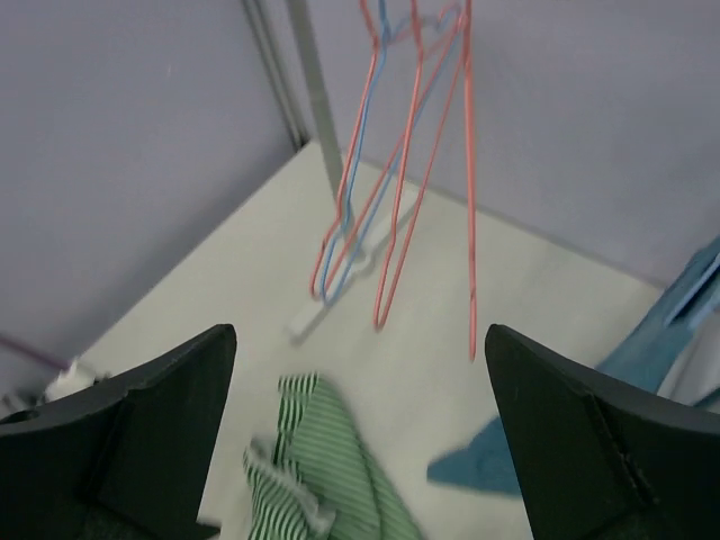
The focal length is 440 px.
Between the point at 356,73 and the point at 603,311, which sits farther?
the point at 356,73

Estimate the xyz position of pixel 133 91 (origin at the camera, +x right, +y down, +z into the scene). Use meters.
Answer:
(-0.359, -0.284, 0.676)

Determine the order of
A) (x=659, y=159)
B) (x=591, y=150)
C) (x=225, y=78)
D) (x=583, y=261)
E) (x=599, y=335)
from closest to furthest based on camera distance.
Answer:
(x=659, y=159) < (x=591, y=150) < (x=599, y=335) < (x=583, y=261) < (x=225, y=78)

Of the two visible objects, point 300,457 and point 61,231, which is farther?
point 61,231

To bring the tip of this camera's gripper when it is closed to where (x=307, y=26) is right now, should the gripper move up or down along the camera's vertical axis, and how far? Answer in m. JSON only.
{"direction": "up", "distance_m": 0.257}

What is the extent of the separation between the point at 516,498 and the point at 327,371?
0.309 meters

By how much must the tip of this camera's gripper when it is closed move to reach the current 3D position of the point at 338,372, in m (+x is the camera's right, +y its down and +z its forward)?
(-0.039, 0.131, 0.526)

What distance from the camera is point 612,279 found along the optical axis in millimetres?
691

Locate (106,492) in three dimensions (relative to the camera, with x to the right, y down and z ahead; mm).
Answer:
(-44, 37, 75)

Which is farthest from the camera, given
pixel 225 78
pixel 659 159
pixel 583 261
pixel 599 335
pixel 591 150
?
pixel 225 78

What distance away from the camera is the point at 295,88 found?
88.0cm

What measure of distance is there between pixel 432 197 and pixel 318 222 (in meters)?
0.222

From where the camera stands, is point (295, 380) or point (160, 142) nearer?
point (295, 380)

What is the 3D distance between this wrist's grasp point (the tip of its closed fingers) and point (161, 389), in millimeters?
69

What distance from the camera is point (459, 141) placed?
71.2 cm

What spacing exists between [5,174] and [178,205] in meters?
0.280

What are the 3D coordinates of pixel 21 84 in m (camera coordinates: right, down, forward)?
(-0.442, -0.245, 0.563)

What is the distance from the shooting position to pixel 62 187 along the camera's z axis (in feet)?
2.158

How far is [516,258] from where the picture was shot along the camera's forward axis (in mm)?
738

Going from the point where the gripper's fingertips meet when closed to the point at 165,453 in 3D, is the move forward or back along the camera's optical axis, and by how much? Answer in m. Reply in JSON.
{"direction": "back", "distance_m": 0.052}

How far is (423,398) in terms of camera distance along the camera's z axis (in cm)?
63.3

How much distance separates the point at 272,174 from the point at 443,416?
2.155 feet

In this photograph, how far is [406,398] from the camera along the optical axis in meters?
0.637

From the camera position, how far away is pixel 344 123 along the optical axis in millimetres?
867

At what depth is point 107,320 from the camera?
32.64 inches

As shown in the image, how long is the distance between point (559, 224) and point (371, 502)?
0.504 m

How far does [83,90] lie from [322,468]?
624 mm
